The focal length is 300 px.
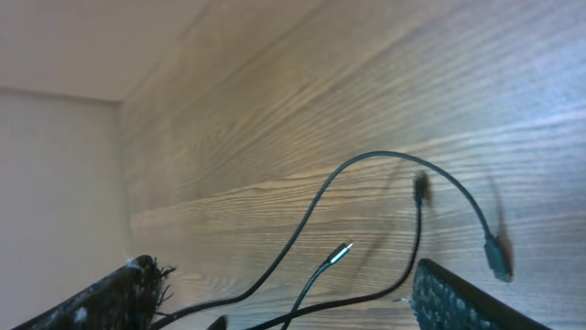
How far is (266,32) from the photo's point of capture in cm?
47.4

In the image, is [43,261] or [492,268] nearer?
[492,268]

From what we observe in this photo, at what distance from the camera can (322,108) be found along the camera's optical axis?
1.309 ft

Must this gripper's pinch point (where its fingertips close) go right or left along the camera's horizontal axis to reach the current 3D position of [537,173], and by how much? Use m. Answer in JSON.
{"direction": "right", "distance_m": 0.204}

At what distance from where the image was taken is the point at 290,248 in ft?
1.481

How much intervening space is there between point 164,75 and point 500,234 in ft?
2.507

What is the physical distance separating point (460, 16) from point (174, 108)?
62.7 cm

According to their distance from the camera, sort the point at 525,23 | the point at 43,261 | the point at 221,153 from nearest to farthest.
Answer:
the point at 525,23
the point at 221,153
the point at 43,261

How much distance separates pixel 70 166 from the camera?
0.931 metres

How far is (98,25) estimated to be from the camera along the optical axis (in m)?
0.626

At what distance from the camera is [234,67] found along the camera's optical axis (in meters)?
0.539

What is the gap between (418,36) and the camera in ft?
1.005

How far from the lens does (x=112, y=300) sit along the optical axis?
68mm

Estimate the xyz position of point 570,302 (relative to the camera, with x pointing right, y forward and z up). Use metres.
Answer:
(0.219, 0.232, -0.109)

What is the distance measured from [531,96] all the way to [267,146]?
13.23 inches

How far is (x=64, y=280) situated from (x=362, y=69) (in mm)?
999

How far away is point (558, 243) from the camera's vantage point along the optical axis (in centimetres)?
23.5

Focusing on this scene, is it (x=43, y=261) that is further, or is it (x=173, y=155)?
(x=43, y=261)

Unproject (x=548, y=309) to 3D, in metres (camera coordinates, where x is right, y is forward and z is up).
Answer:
(0.210, 0.241, -0.119)

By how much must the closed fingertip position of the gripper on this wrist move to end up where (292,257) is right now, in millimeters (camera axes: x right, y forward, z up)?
(3, 356, -107)

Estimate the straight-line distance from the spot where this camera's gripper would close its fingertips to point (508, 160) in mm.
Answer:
252

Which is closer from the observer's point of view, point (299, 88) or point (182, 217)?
point (299, 88)

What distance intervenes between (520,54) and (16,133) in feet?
3.824

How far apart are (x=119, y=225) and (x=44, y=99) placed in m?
0.458

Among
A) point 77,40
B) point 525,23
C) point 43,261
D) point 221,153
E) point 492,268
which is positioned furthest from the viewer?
point 43,261

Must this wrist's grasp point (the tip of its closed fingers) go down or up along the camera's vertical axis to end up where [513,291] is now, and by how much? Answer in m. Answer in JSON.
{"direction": "down", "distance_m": 0.077}

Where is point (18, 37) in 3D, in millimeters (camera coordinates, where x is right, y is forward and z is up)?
(-587, 639, 272)
